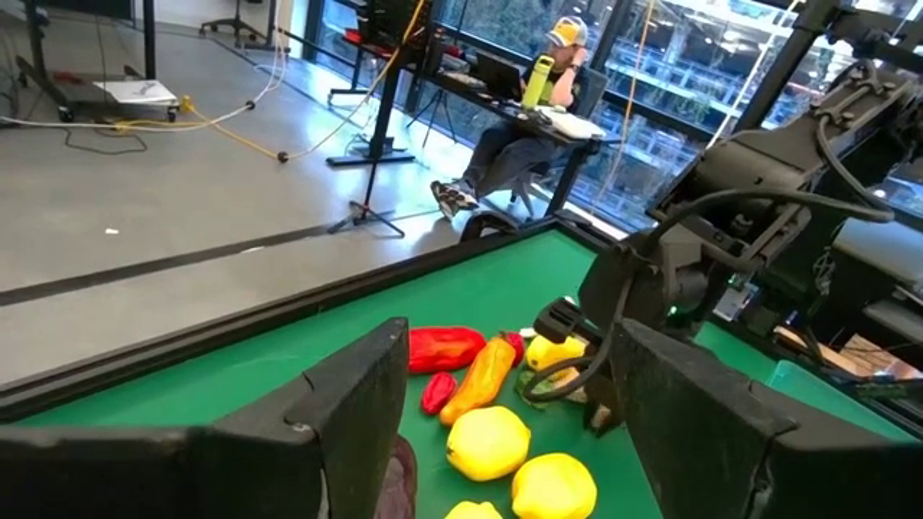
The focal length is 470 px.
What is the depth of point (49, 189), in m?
1.792
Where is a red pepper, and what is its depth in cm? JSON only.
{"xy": [440, 387], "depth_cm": 39.8}
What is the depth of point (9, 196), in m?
1.698
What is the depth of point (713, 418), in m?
0.066
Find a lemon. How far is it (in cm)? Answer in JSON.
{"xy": [488, 434], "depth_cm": 34.0}
